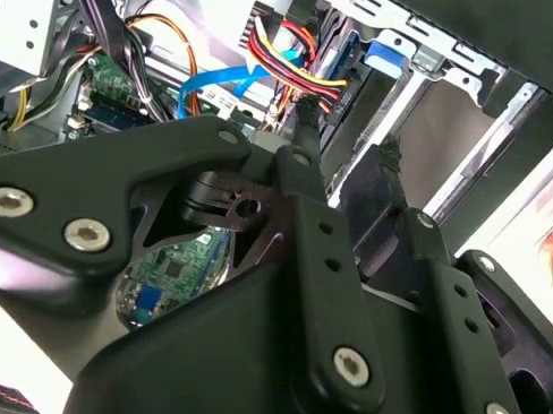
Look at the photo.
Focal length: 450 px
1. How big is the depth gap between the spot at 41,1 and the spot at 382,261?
The spot at 41,1 is farther by 2.5 in.
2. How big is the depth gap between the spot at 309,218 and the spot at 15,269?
The spot at 309,218 is farther by 1.0 in.
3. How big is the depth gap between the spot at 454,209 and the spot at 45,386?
The spot at 454,209 is farther by 5.7 in.
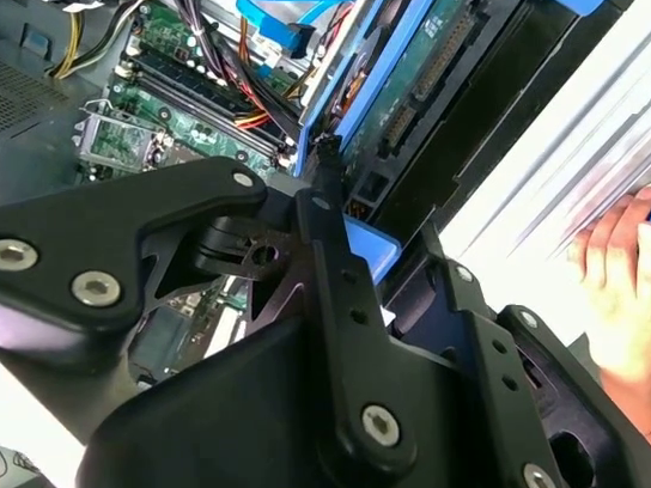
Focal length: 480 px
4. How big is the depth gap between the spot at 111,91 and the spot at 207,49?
The spot at 111,91 is farther by 3.3 in.
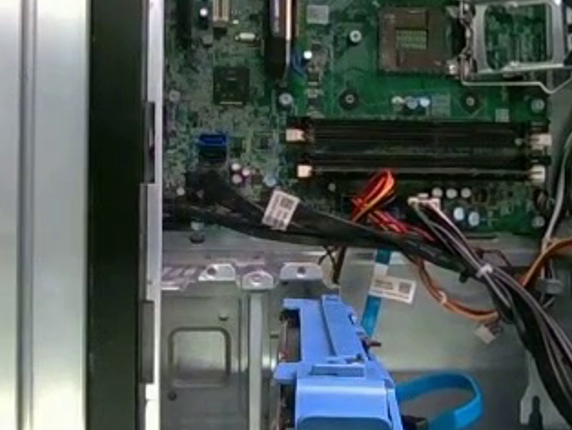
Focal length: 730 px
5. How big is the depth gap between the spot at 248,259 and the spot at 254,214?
The spot at 248,259 is farther by 2.9 in.
